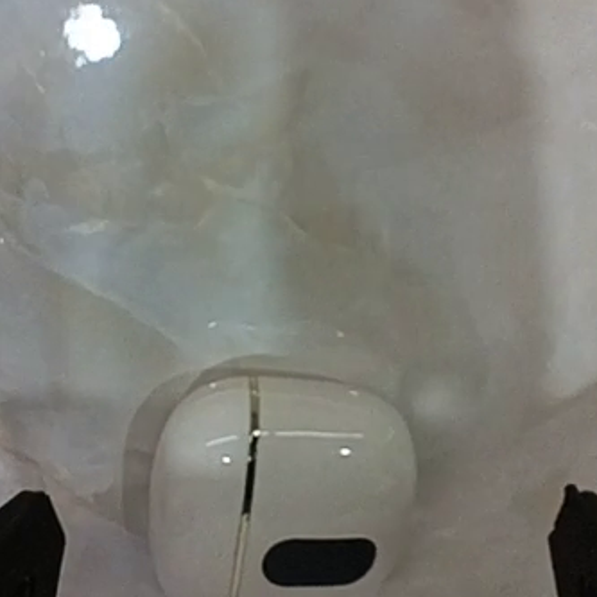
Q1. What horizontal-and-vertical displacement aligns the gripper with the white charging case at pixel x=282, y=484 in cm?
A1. left 0.4, up 1.2

